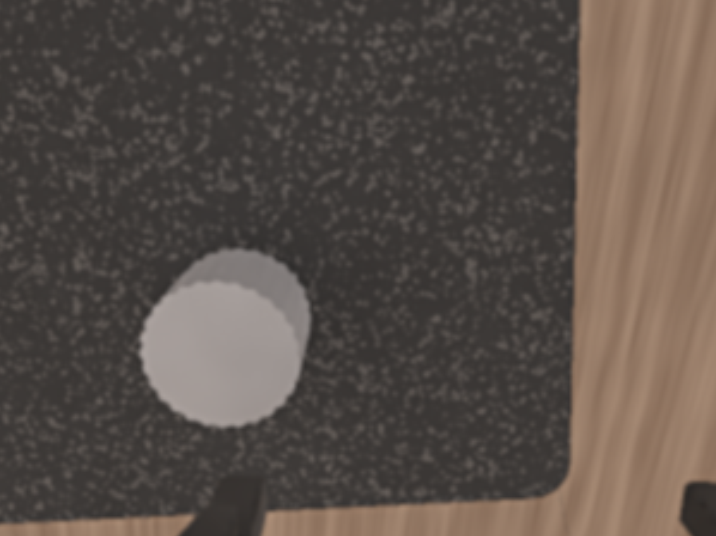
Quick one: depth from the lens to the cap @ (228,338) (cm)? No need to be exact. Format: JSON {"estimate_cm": 11}
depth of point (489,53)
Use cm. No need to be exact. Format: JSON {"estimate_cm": 11}
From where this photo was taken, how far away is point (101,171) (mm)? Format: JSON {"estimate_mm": 117}
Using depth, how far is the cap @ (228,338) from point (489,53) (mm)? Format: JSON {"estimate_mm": 67}
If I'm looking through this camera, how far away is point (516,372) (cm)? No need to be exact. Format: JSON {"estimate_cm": 13}
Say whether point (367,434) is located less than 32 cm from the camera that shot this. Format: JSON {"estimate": true}
